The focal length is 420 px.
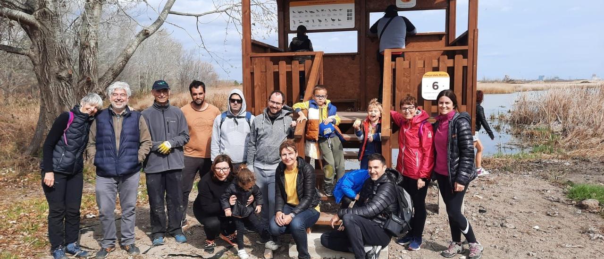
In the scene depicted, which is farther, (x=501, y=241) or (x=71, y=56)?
(x=71, y=56)

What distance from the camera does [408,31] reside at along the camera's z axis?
23.4 feet

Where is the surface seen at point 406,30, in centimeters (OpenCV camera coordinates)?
(171, -163, 686)

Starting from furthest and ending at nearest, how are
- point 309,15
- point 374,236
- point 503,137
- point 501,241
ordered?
point 503,137
point 309,15
point 501,241
point 374,236

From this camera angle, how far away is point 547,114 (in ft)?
47.5

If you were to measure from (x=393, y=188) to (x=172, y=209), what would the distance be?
2548mm

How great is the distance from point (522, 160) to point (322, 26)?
647 centimetres

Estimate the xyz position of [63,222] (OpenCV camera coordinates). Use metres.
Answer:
(-2.57, 1.01, 4.50)

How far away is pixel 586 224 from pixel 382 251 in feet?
10.8

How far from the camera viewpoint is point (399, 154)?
4508mm

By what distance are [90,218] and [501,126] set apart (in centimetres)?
1679

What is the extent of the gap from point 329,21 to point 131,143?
480cm

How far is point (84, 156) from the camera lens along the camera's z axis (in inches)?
360

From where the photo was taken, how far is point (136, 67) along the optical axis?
96.3ft

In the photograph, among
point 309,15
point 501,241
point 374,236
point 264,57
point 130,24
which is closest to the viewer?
point 374,236

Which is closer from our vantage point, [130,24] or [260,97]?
[260,97]

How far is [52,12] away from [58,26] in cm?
31

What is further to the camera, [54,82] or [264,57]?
[54,82]

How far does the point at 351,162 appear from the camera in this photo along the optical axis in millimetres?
12727

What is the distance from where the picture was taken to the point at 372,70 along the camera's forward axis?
26.7 feet

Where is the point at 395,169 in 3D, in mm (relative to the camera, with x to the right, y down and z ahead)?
(964, 417, 4312)

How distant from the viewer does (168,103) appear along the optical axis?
4750 millimetres

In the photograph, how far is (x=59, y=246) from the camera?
14.3 ft
